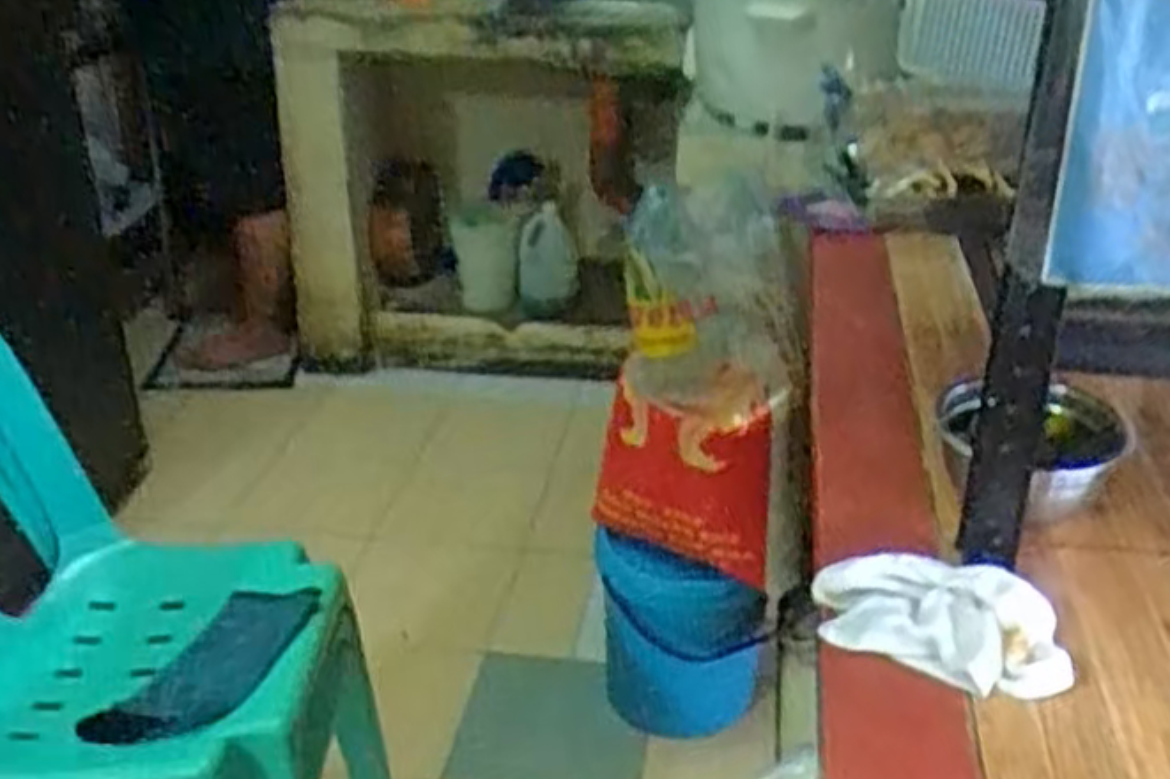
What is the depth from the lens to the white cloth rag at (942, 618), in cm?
84.1
